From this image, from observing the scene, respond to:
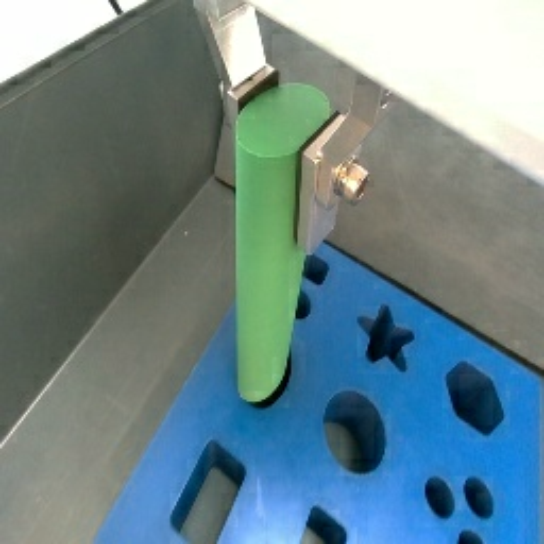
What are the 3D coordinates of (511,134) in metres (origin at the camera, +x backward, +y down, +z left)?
(-0.066, -0.021, -0.049)

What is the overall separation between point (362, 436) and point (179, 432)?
0.140m

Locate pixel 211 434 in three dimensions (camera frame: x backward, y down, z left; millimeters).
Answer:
(-214, 79, 35)

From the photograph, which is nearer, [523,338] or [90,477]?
[90,477]

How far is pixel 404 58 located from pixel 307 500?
0.190 meters

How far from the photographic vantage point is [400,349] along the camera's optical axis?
26.1cm

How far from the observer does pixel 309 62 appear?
347 mm

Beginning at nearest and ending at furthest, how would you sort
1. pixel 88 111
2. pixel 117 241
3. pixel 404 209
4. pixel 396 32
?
pixel 396 32, pixel 88 111, pixel 117 241, pixel 404 209

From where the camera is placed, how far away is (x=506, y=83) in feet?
0.212

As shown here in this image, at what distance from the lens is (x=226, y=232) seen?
36.5 centimetres

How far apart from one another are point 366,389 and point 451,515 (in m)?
0.075

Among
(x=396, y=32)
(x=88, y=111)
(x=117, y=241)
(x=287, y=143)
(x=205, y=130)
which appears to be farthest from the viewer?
(x=205, y=130)

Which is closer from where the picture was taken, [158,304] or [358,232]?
[158,304]

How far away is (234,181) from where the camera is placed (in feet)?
1.283

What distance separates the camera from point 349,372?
244 millimetres

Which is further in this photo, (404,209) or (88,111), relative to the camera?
(404,209)

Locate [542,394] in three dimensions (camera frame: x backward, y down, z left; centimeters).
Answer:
(-25.7, 7.2, -21.7)

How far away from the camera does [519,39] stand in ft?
0.210

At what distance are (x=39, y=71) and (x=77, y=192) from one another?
0.067m

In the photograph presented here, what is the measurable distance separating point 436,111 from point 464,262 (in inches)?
11.68

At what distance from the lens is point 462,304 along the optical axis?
329mm

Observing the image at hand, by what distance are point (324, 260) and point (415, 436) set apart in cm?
12.6

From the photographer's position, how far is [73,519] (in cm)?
22.6
